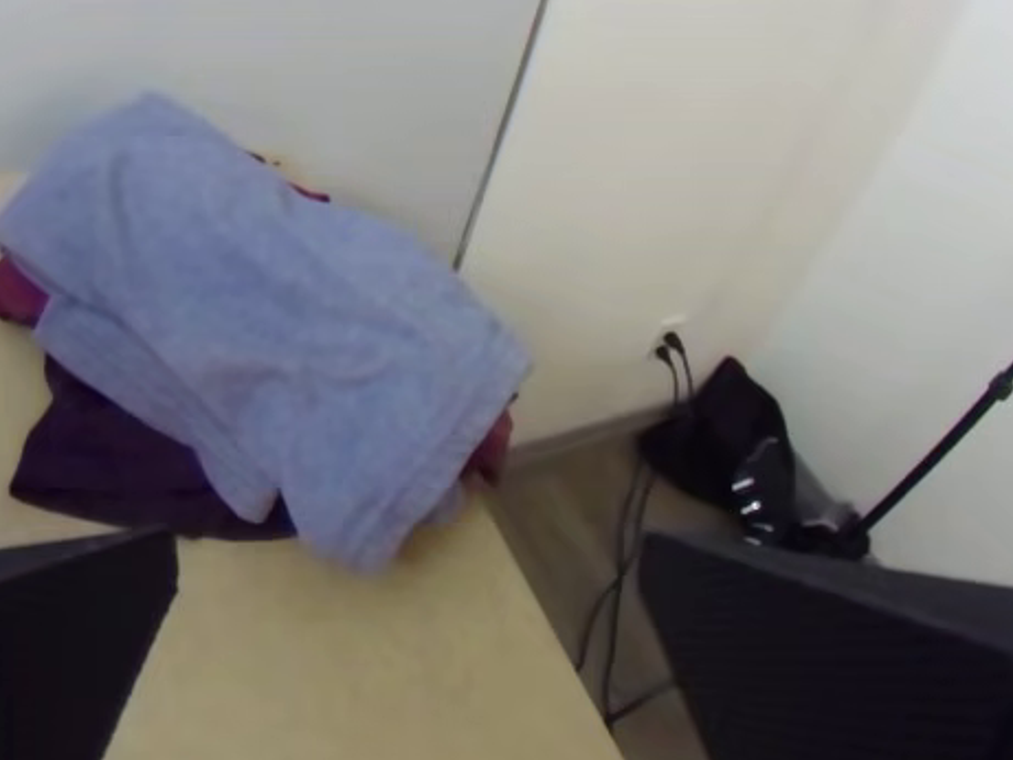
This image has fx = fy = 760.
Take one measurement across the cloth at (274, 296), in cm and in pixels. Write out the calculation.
Actual size ≈ 14.9 cm
Edge pixels: (161, 430), (349, 209)
Size in the image = √((349 − 161)² + (430 − 209)²) = 290 px
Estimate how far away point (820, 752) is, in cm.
6.0
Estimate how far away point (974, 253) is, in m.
1.13
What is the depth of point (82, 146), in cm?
40.5
